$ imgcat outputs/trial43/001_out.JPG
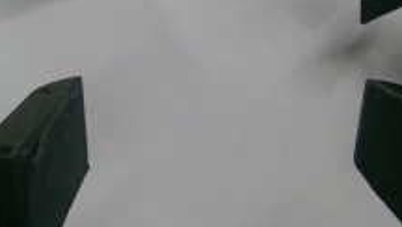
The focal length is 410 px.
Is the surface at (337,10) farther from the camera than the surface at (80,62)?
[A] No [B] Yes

B

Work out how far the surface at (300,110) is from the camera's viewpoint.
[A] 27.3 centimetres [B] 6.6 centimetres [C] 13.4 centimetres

A

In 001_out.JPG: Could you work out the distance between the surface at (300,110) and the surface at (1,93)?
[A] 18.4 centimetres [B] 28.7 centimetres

A

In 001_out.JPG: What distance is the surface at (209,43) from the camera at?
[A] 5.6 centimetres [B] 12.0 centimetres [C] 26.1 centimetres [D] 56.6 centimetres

C

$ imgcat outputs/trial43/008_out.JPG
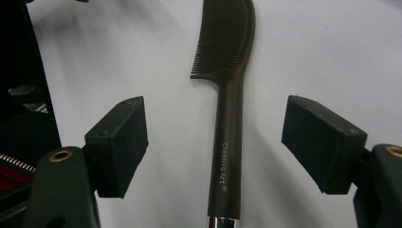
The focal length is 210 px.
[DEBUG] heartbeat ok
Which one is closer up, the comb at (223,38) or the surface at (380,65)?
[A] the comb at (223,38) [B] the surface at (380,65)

B

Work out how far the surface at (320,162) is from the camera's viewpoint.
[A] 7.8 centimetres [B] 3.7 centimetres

A

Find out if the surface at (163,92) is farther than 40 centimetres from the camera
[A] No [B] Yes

A

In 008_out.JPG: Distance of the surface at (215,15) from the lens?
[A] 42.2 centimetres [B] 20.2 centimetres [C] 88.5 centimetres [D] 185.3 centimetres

B

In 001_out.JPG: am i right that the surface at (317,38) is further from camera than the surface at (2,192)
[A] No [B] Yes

B

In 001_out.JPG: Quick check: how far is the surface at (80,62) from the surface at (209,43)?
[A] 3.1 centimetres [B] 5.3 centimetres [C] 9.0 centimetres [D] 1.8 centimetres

C

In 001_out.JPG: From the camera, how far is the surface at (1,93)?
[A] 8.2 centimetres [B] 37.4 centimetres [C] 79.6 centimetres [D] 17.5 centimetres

D

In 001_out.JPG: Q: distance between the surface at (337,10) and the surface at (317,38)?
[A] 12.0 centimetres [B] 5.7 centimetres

B

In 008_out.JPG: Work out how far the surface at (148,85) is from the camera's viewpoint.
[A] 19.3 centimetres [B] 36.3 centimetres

A

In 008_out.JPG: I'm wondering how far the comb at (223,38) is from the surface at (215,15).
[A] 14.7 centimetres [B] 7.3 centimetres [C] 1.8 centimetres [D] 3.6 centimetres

D

